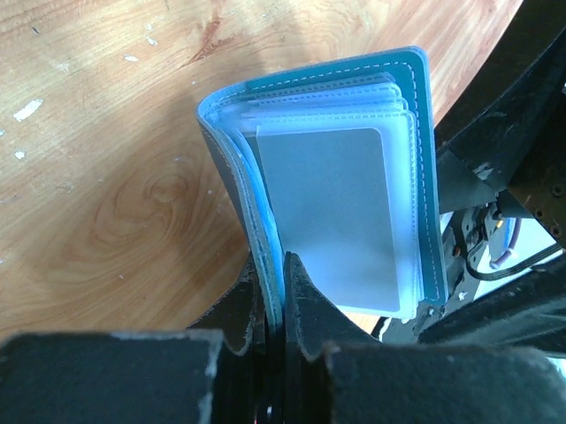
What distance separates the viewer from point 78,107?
0.120 m

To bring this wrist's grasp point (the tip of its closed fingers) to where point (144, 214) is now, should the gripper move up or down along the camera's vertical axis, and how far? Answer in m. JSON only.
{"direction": "up", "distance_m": 0.018}

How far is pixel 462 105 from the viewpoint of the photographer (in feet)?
0.442

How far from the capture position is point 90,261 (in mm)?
125

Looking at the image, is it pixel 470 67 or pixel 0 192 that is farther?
pixel 470 67

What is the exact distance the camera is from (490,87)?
130 millimetres

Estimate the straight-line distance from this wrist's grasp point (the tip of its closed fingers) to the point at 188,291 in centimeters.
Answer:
3.8

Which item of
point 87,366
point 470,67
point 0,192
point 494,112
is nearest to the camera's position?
point 87,366

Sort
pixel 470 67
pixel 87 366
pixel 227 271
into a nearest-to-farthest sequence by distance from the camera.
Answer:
pixel 87 366 → pixel 227 271 → pixel 470 67

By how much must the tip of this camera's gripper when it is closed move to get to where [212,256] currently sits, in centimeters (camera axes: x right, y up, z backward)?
(-2.7, 0.0, -1.2)

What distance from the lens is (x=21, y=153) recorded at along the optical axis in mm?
110

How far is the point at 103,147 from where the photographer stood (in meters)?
0.127

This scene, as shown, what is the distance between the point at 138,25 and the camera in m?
0.133

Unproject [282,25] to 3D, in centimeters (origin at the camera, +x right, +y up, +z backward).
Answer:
(0.0, 8.9, -18.2)

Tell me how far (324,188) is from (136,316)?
0.268ft

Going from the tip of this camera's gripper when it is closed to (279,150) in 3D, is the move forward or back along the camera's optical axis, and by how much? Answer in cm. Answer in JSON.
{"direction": "back", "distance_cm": 2.5}

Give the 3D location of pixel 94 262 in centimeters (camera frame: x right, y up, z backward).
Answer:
(-6.3, -1.7, -12.6)

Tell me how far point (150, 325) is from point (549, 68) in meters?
0.164

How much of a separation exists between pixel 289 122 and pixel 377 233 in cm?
4.9

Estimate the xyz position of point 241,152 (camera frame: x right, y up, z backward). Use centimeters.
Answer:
(-1.3, 1.9, -12.0)

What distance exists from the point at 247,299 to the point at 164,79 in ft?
0.298

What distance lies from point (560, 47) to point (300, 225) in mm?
100

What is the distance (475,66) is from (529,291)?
329 millimetres

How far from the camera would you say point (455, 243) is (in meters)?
0.354

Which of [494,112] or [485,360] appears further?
[494,112]

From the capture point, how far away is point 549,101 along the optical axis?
0.137m

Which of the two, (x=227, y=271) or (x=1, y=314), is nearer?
(x=1, y=314)
